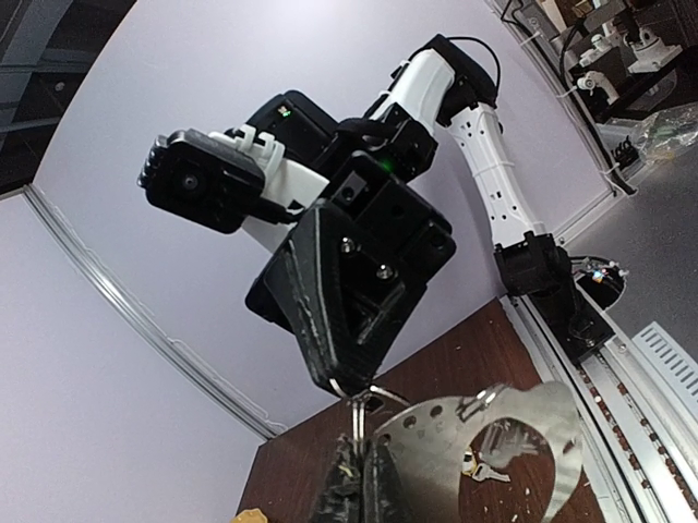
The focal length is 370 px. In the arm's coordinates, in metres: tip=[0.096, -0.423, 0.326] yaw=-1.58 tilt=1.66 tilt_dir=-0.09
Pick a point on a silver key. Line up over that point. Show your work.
Silver key: at (483, 473)
Going straight down, the gripper lands: below the image
Gap right in the image ≈ -0.072 m
Gap up in the image ≈ 0.219 m
Image right, in the arm's axes = (cos(yaw), sin(yaw)) = (cos(-1.58), sin(-1.58)) = (-0.009, -1.000)
Image up, in the arm's axes = (-sin(yaw), cos(yaw)) = (1.000, -0.009)
Move = gap right · image right + gap up · image up = -0.072 · (-0.009, -1.000) + 0.219 · (1.000, -0.009) = (0.220, 0.070) m
New position = tip + move = (0.096, -0.423) + (0.220, 0.070) = (0.316, -0.353) m
Distance to move = √(0.220² + 0.070²) = 0.231 m
Already lined up (within 0.02 m)? 0.231 ≥ 0.02, so no
